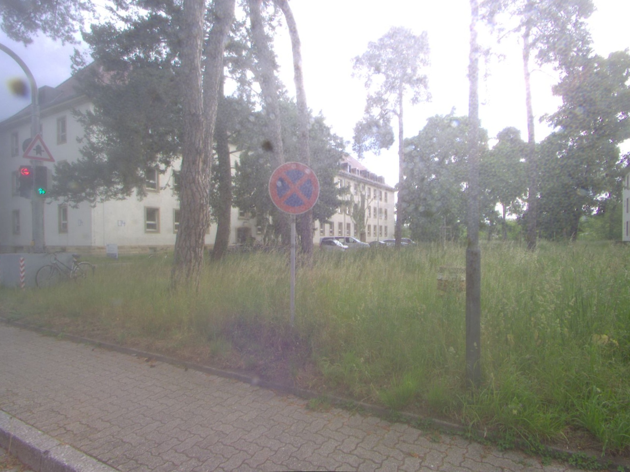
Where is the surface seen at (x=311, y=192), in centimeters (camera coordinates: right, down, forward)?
(-4, -50, 455)

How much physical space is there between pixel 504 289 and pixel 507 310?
219 mm

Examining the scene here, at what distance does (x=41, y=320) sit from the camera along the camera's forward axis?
6.28 metres

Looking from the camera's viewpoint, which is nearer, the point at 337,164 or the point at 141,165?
the point at 141,165

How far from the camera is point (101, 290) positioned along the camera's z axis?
6.62 metres

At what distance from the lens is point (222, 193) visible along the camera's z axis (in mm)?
15481

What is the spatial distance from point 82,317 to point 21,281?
560cm

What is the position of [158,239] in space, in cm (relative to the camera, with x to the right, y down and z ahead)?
(-1396, 27, 3420)

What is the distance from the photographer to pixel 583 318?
3.76m

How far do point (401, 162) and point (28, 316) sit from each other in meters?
29.4

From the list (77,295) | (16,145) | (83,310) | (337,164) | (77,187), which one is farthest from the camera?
(16,145)

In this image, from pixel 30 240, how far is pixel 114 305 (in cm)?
3609

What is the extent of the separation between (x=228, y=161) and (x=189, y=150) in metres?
11.2

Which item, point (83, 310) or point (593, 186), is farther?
point (593, 186)

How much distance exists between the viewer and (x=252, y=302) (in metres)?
4.92

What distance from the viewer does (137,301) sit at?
241 inches

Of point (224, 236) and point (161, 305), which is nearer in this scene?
point (161, 305)

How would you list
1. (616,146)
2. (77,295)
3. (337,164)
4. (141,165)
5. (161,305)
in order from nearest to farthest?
(161,305)
(77,295)
(141,165)
(337,164)
(616,146)

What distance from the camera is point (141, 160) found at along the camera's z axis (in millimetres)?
9224

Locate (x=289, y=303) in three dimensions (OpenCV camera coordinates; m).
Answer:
(-0.38, 0.96, 5.67)

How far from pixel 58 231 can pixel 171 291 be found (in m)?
32.9

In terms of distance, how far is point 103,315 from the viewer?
6.16 meters

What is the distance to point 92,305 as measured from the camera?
6474 mm
